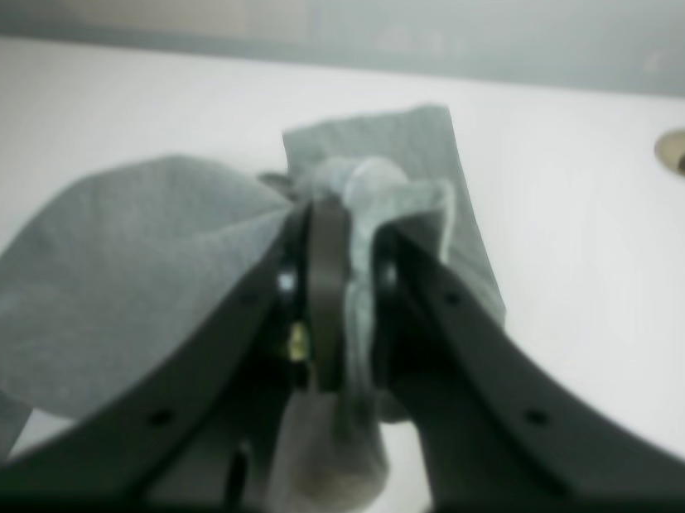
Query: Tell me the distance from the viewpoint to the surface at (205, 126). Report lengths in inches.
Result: 20.3 inches
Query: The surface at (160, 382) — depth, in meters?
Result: 0.065 meters
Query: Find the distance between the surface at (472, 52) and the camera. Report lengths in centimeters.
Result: 54.6 centimeters
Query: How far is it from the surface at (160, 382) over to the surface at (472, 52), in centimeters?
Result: 58.0 centimeters
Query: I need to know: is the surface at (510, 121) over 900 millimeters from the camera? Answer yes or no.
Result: no
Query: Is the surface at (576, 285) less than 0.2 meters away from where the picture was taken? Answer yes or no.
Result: no
